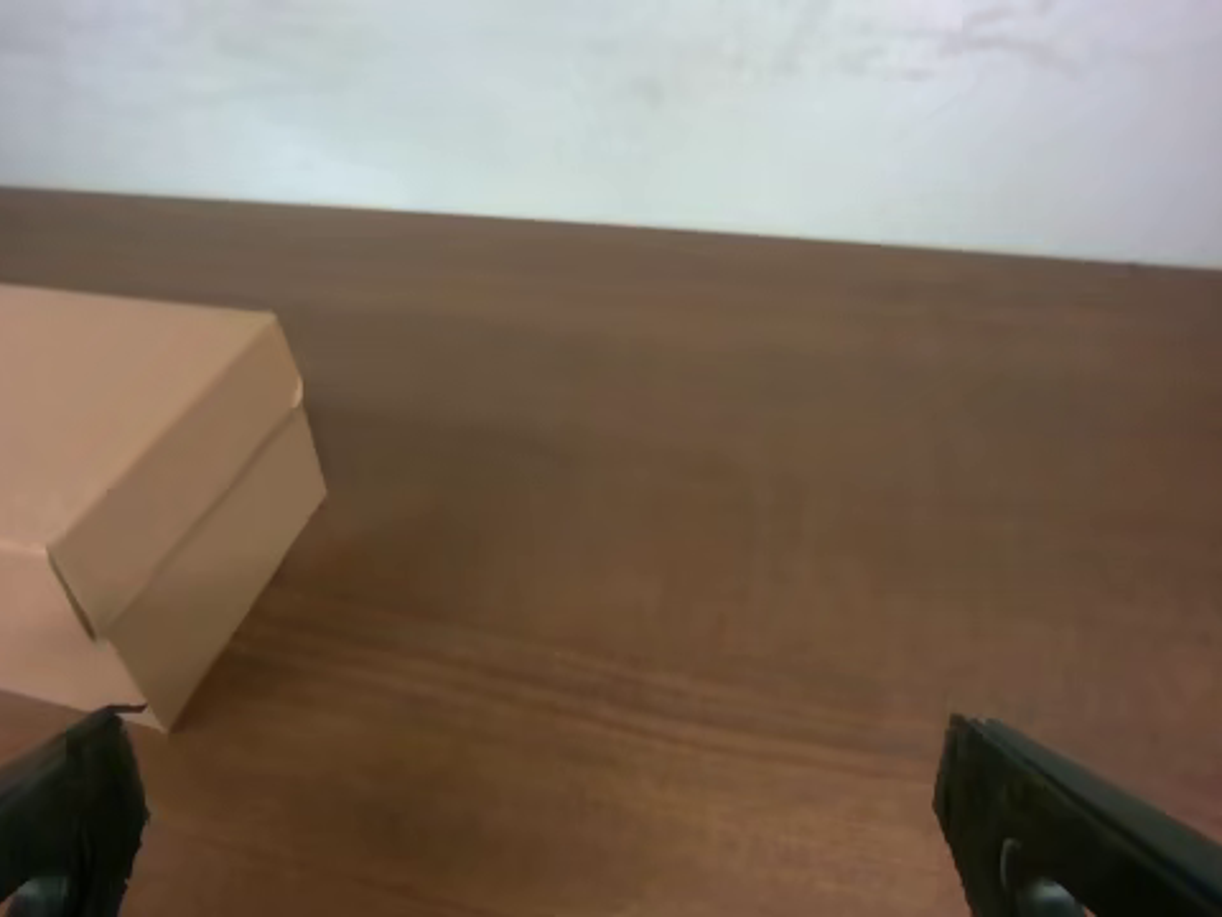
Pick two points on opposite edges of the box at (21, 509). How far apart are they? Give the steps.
Actual size: about 16.2 cm
Endpoints: (2, 689), (46, 291)
Size in pixels = sqrt((46 - 2)^2 + (689 - 291)^2) = 400 px
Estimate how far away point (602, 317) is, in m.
0.520
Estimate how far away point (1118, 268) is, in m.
0.548
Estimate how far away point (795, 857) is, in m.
0.262
